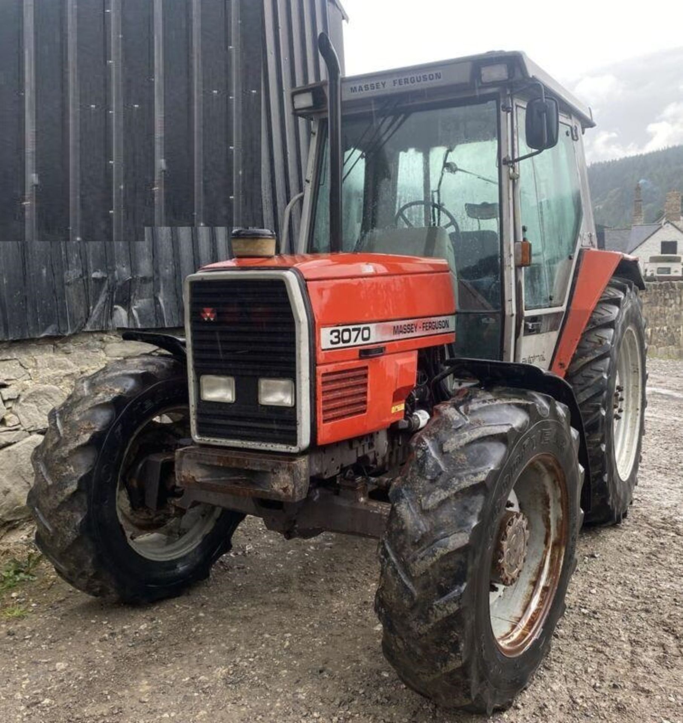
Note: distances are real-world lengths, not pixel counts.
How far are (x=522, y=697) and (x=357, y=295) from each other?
1678 millimetres

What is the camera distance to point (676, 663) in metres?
3.10

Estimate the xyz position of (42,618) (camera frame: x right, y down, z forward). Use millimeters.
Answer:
(-1443, 1243, 3658)

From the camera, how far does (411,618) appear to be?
249 cm

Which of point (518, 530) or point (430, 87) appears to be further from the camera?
point (430, 87)

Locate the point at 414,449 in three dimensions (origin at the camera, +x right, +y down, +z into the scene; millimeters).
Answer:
(265, 320, 2766)

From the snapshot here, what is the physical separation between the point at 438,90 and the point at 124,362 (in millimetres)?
2041

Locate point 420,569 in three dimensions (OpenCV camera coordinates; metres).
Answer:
(0.26, 0.69, 2.49)

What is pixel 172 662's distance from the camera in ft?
10.4

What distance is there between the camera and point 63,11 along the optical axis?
4789mm

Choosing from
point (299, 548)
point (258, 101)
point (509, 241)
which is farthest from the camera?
point (258, 101)

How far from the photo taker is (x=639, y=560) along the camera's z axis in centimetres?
413

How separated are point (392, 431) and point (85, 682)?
163cm

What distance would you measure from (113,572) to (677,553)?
302 centimetres

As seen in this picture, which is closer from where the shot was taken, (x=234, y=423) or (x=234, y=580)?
(x=234, y=423)

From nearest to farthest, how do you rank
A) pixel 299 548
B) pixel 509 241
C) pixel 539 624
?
pixel 539 624 → pixel 509 241 → pixel 299 548

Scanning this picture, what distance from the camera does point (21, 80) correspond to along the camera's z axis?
184 inches

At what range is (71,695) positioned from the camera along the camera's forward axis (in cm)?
295

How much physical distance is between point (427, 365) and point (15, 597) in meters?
2.45

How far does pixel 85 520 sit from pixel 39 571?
1181 mm

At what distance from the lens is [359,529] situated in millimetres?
3109

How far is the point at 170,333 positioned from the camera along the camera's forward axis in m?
5.52

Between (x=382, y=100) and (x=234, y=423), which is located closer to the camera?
(x=234, y=423)
